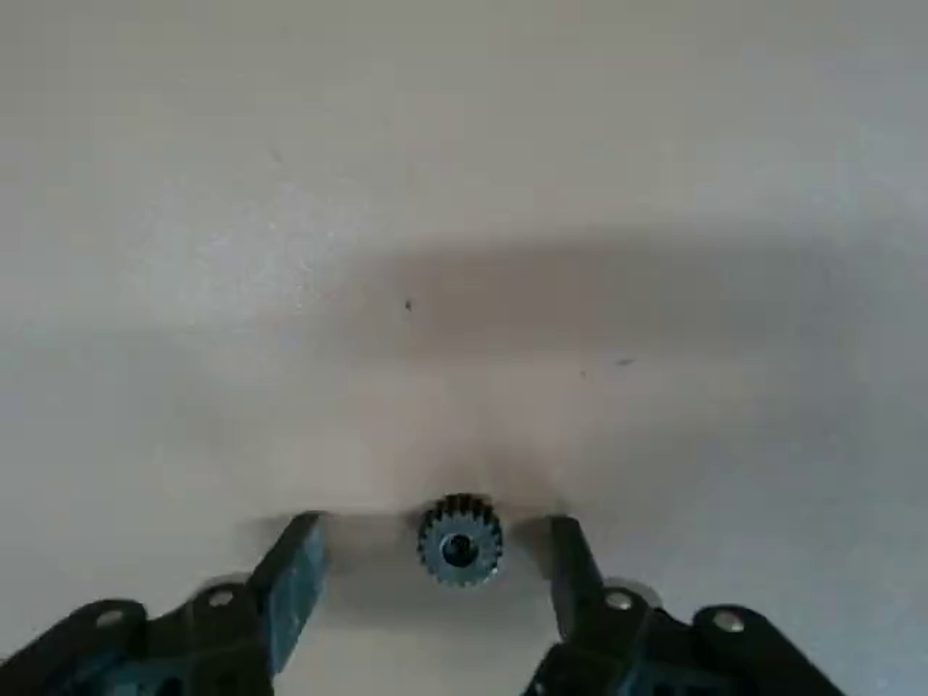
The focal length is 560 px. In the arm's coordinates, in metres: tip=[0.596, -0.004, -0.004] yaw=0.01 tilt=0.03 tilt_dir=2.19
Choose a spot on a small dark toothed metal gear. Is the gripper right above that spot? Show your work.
Small dark toothed metal gear: pixel (460, 541)
Where the gripper would land: (436, 538)
Offset right in the picture: about 0.007 m
Offset up in the picture: about 0.003 m
Picture right, in the arm's axes = (cos(yaw), sin(yaw)) = (cos(0.01), sin(0.01)) = (1.000, 0.010)
Picture up, in the arm's axes = (-sin(yaw), cos(yaw)) = (-0.010, 1.000)
Move = offset right * picture right + offset up * picture up = 0.007 * (1.000, 0.010) + 0.003 * (-0.010, 1.000) = (0.007, 0.003) m
Target = tip + move = (0.596, -0.004) + (0.007, 0.003) = (0.603, -0.001) m
Distance to move = sqrt(0.007^2 + 0.003^2) = 0.008 m
Lined up (within 0.02 m)? 0.008 < 0.02, so yes
